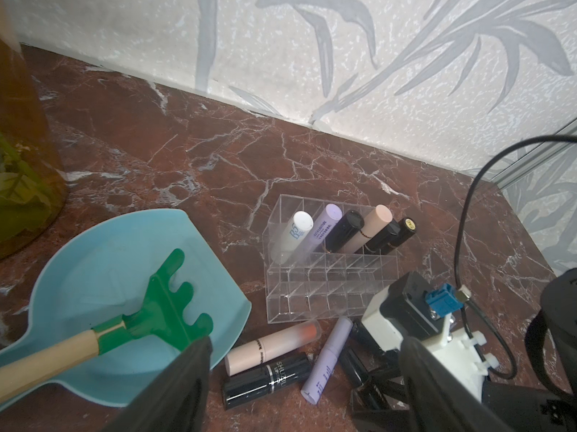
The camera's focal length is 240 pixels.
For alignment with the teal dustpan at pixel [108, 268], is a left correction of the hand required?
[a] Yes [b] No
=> a
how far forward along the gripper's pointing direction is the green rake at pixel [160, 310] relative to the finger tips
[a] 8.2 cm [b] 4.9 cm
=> a
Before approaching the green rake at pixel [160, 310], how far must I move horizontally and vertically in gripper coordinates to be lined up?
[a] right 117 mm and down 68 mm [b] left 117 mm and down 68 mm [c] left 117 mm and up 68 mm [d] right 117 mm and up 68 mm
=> b
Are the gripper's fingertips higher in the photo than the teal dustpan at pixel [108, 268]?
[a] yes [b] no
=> b
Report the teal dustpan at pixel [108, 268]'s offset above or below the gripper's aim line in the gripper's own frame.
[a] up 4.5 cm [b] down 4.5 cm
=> b
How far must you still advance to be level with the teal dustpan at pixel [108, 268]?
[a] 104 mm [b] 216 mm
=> a
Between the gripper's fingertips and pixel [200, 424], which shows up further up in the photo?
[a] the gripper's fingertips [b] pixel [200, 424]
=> a
